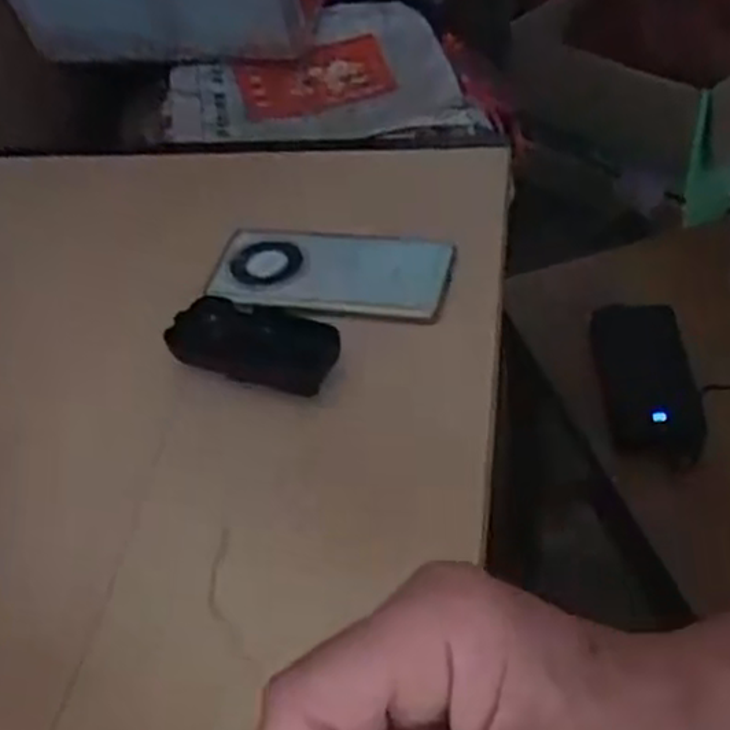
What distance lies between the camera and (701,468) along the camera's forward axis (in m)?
0.739

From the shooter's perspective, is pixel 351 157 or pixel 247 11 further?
pixel 247 11

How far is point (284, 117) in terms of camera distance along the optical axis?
1.160 m

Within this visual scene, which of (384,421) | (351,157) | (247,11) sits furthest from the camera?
(247,11)

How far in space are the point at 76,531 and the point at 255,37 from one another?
2.644 ft

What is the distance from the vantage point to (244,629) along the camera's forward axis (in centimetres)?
51.0

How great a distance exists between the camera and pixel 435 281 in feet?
2.108

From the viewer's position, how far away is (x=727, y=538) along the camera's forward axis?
0.678 metres

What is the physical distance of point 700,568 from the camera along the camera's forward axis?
2.199ft

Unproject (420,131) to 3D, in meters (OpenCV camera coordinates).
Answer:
(0.062, -0.259, 1.074)

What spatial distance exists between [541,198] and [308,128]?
482 millimetres

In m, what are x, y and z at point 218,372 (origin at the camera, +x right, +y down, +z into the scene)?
(-0.089, 0.005, 0.593)

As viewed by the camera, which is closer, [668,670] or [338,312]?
[668,670]

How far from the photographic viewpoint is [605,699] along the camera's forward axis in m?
0.234

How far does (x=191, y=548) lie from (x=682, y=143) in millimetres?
1231

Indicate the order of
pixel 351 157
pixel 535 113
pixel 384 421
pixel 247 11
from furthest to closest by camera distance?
pixel 535 113 → pixel 247 11 → pixel 351 157 → pixel 384 421

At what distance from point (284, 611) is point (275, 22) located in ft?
2.696

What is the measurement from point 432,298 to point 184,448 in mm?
197

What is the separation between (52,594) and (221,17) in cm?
82.2

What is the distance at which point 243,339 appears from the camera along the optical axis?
613 millimetres

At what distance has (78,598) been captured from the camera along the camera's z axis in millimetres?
520

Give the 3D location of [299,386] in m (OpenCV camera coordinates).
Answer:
(-0.040, 0.013, 0.592)

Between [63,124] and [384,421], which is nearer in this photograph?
[384,421]
